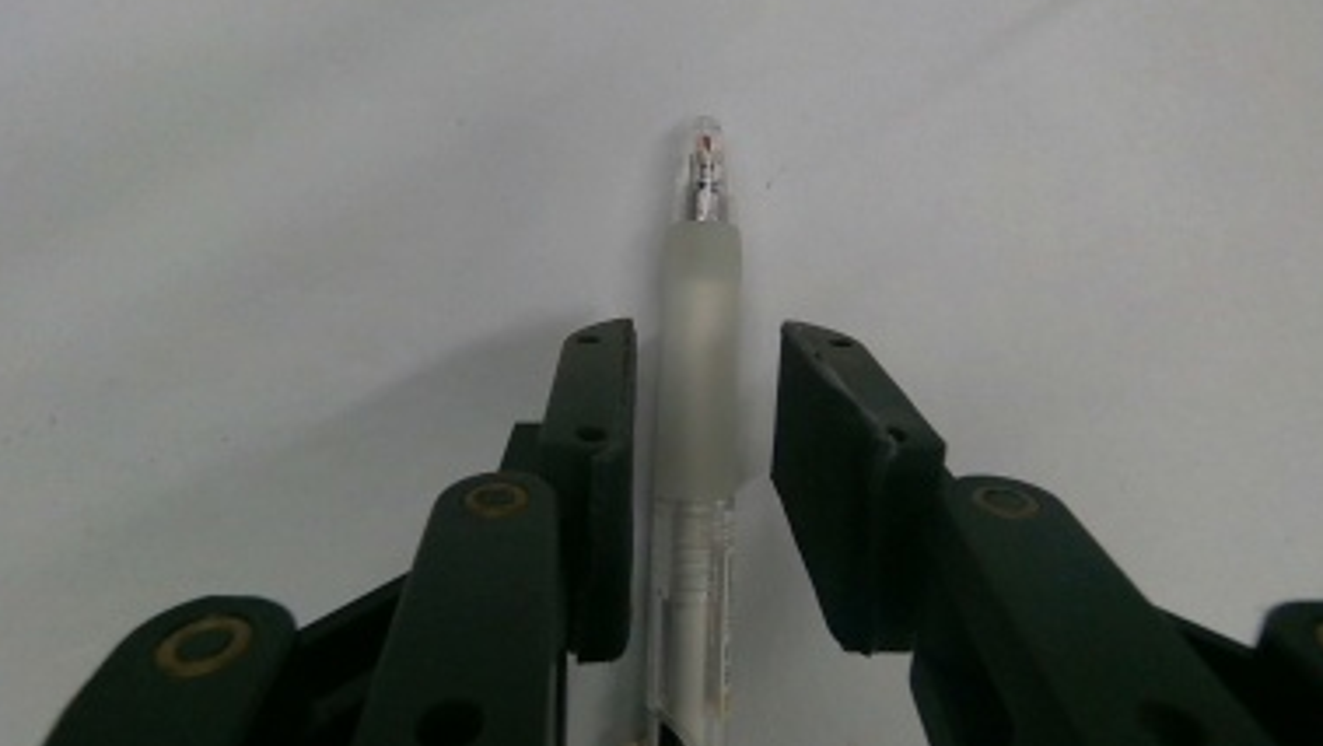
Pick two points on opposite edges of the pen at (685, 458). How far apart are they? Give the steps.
Actual size ≈ 1.0 cm
Edges: (656, 457), (737, 461)
Size in pixels = √((737 − 656)² + (461 − 457)²) = 81 px
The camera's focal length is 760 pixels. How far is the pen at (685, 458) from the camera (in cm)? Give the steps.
Distance = focal length × actual size ÷ size in pixels = 760 × 1.0 ÷ 81 = 9.4 cm
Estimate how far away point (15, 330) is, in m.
0.100
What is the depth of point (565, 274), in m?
0.112
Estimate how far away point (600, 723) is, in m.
0.099
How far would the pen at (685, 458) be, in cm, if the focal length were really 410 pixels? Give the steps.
Distance = focal length × actual size ÷ size in pixels = 410 × 1.0 ÷ 81 = 5.1 cm
